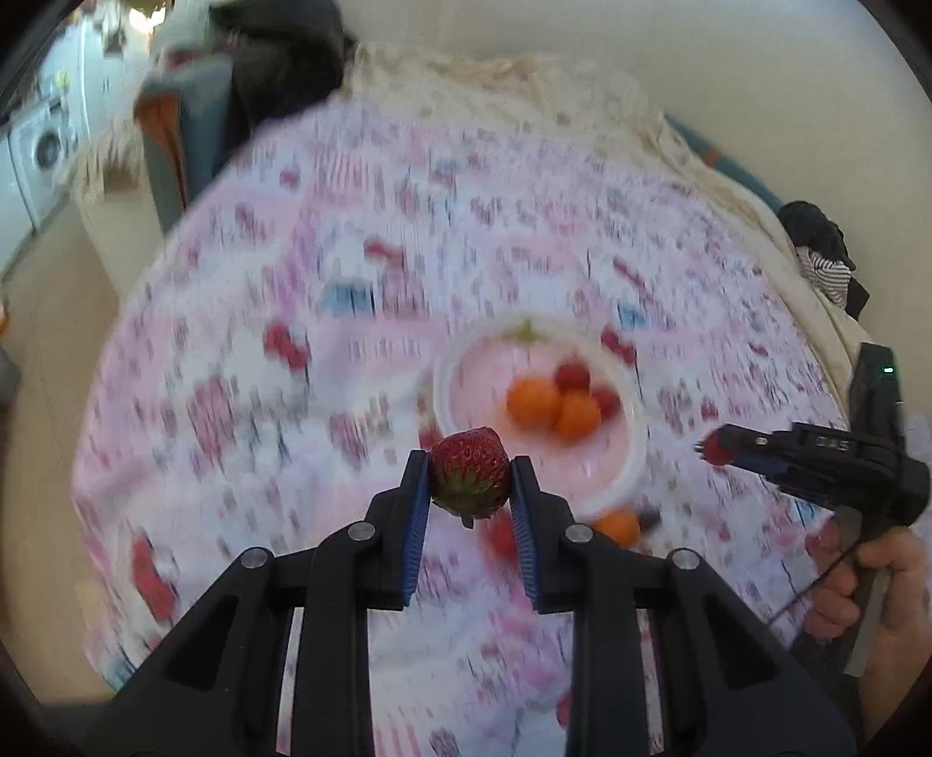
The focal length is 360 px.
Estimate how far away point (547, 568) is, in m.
0.069
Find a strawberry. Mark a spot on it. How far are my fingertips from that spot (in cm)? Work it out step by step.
Where the fingertips would meet: at (468, 467), depth ≈ 13.1 cm
Strawberry: at (470, 474), depth ≈ 11.1 cm
Ahead = object depth - fingertip depth = 11.1 - 13.1 = -2.0 cm
Right of the fingertips ≈ 0.1 cm
Down from the fingertips ≈ -0.3 cm
Distance = sqrt(ahead^2 + right^2 + down^2) = sqrt((-2.0)^2 + 0.1^2 + (-0.3)^2) = 2.0 cm
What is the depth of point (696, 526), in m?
0.263
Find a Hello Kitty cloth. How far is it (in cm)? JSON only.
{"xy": [260, 395], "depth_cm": 23.1}
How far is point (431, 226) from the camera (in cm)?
40.3
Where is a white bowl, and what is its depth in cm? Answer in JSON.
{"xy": [606, 366], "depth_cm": 34.0}
